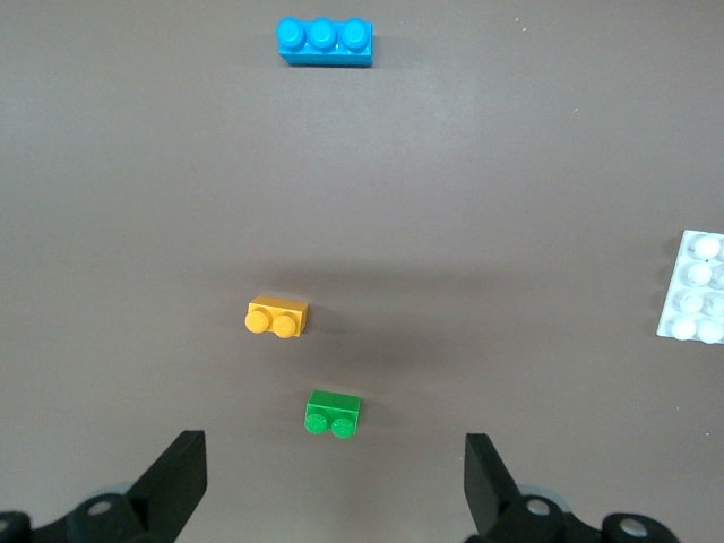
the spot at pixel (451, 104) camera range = 48 cm
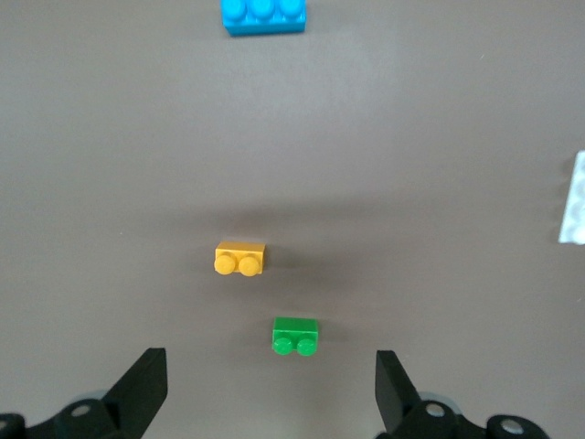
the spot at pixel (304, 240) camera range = 50 cm
